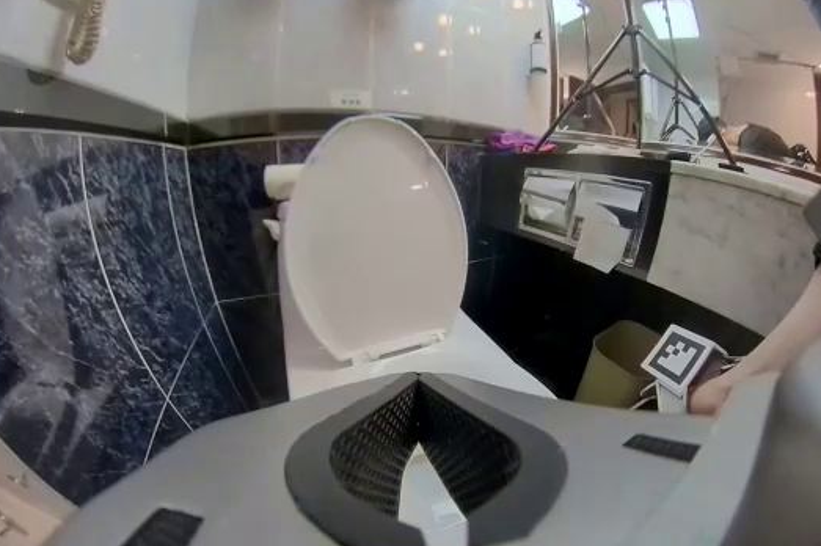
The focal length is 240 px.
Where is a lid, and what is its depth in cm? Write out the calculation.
Position in the image: (375, 239)
Edges: (285, 260), (460, 209)
Size in the image = sqrt((460 - 285)^2 + (260 - 209)^2) = 182 px
True size: about 34.6 cm
Distance from the camera = focal length * true size / size in the image = 240 * 34.6 / 182 = 45.6 cm
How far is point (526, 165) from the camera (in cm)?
56.6
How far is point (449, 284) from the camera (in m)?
0.496
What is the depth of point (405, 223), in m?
0.451
